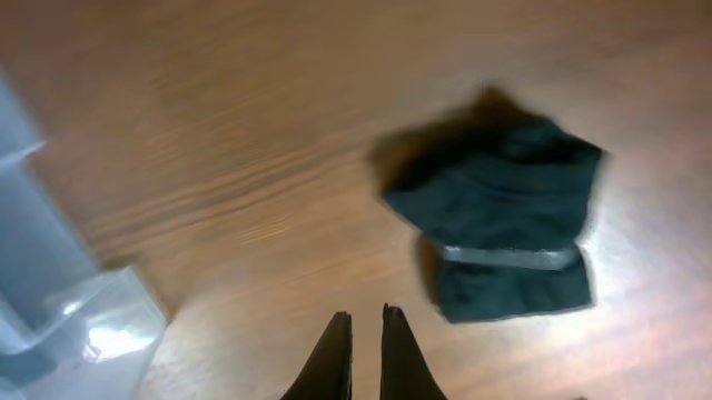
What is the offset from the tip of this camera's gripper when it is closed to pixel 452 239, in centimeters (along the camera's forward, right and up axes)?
(15.6, 6.9, 0.6)

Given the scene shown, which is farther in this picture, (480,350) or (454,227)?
(480,350)

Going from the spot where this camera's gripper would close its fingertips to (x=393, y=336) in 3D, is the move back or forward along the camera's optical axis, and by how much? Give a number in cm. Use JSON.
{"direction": "back", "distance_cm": 1.7}

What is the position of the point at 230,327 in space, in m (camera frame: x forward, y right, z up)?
(0.307, -0.104, -0.110)

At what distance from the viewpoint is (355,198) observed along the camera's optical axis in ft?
0.885

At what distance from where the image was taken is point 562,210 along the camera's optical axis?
8.95 inches

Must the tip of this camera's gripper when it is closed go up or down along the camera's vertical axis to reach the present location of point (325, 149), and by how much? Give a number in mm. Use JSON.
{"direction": "up", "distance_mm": 70}

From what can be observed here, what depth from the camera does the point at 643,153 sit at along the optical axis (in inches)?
10.49

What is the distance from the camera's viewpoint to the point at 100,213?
0.265 meters

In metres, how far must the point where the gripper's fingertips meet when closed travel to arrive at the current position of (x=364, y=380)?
0.275

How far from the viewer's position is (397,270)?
0.293 m

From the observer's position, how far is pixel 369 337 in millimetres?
316

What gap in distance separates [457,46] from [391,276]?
7.01 inches

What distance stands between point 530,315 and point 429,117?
0.553ft

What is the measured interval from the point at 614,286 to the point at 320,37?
0.314 meters

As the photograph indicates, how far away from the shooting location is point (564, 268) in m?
0.249

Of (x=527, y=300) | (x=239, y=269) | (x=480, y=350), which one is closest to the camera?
(x=527, y=300)

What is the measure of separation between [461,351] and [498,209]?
164mm

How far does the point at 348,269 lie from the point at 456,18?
19.6cm

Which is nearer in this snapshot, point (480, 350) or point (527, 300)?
point (527, 300)

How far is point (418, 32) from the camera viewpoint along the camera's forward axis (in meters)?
0.232

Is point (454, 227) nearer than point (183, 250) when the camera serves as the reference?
Yes

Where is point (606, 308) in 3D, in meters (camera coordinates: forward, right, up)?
(0.316, 0.225, -0.097)

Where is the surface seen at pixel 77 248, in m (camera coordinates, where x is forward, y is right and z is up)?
(0.274, -0.211, -0.038)

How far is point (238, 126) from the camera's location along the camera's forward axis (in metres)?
0.248

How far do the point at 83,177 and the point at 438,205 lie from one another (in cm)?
25.0

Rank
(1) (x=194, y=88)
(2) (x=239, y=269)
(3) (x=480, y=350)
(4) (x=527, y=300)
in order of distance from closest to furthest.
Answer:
(1) (x=194, y=88) < (4) (x=527, y=300) < (2) (x=239, y=269) < (3) (x=480, y=350)
